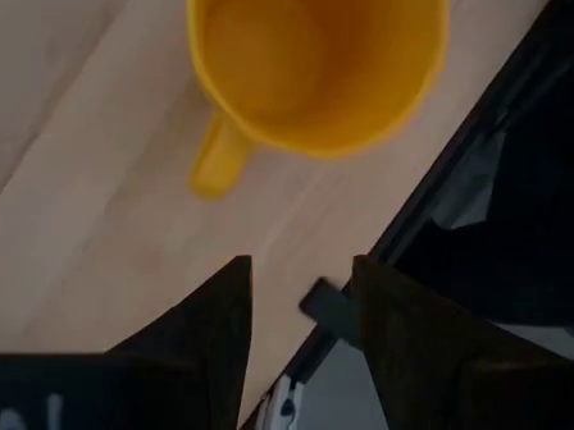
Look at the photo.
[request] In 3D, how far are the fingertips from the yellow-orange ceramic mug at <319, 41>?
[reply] Looks like 163 mm.
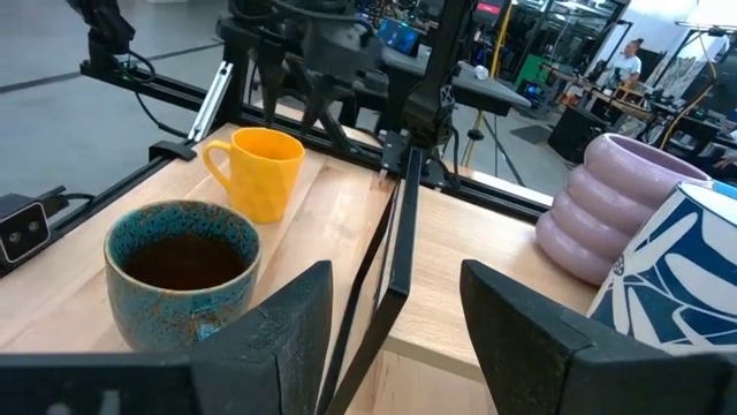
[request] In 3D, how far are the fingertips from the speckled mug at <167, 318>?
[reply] Looks like 186 mm.
